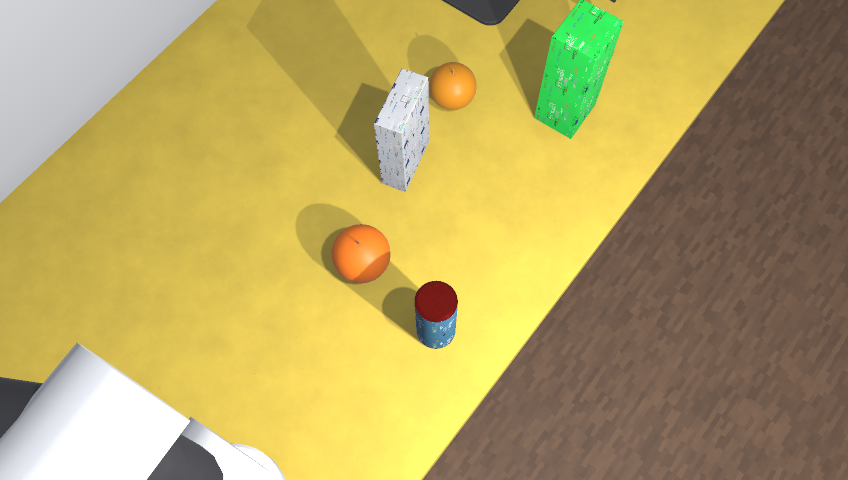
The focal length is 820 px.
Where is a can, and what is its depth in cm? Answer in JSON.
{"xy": [436, 314], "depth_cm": 98.6}
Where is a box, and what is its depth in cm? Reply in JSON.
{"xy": [576, 67], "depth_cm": 107.3}
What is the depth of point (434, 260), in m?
1.155
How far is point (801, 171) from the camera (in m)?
1.915
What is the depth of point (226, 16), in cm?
131.8
